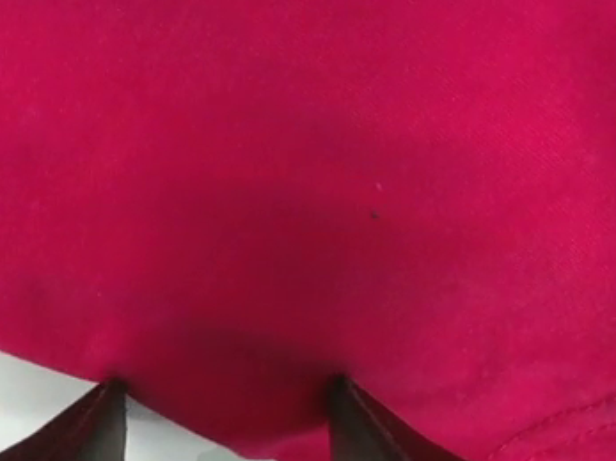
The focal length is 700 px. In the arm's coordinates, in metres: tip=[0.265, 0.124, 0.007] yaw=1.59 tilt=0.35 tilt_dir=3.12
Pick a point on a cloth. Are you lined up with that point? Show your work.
Cloth: pixel (226, 144)
Going straight down, the gripper lands at: (224, 397)
Offset right in the image ≈ 0.001 m
Offset up in the image ≈ 0.057 m
Image right, in the arm's axes = (cos(yaw), sin(yaw)) = (cos(1.59), sin(1.59)) = (-0.019, 1.000)
Image up, in the arm's axes = (-sin(yaw), cos(yaw)) = (-1.000, -0.019)
Move = offset right × image right + offset up × image up = 0.001 × (-0.019, 1.000) + 0.057 × (-1.000, -0.019) = (-0.057, 0.000) m
Goal = tip + move = (0.265, 0.124) + (-0.057, 0.000) = (0.208, 0.124) m
Length of the move = √((-0.057)² + 0.000²) = 0.057 m
Lined up (within 0.02 m)? 0.057 ≥ 0.02, so no
